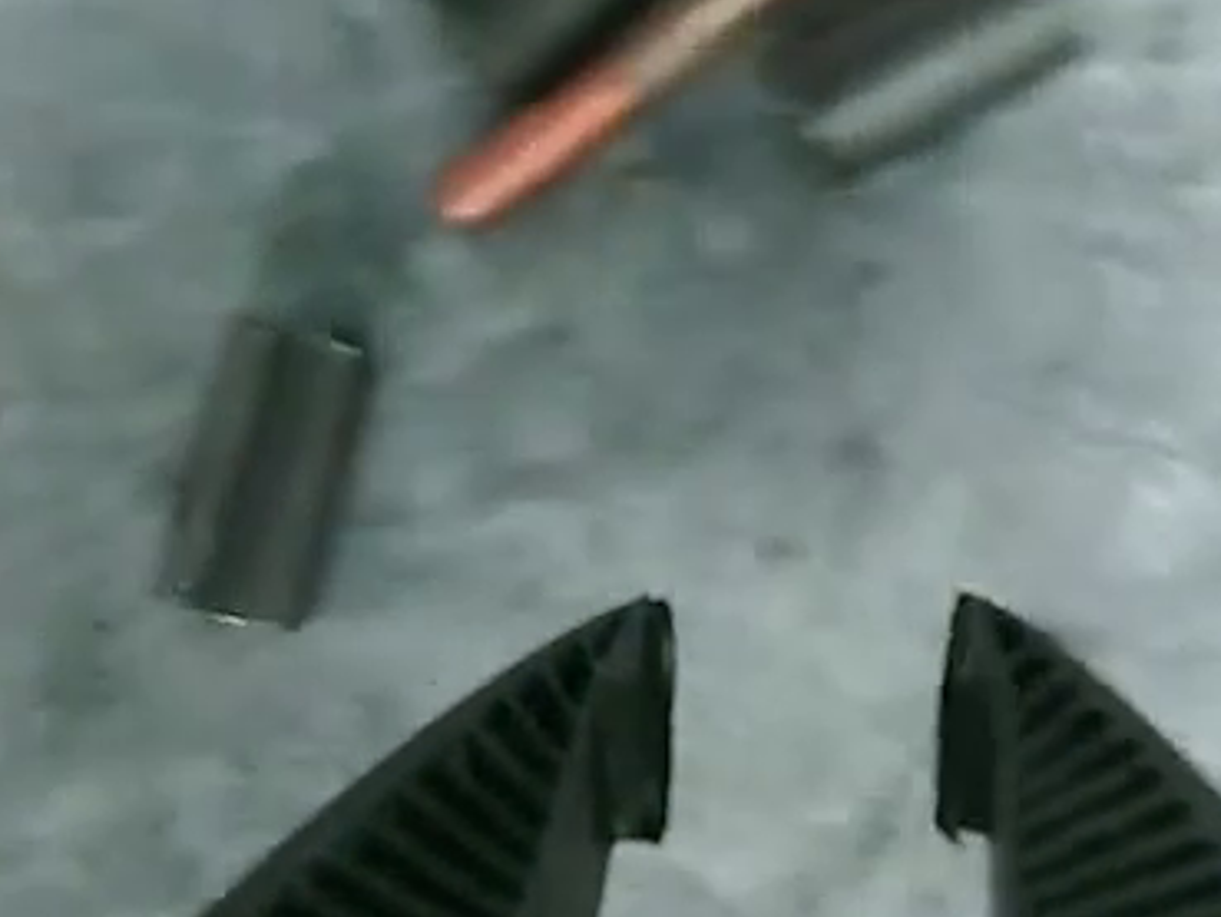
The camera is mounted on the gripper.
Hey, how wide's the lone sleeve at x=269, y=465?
1.8cm
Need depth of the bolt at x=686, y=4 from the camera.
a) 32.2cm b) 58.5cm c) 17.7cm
c
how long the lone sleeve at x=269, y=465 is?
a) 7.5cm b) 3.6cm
b
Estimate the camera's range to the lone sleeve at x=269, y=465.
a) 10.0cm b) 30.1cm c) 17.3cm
c
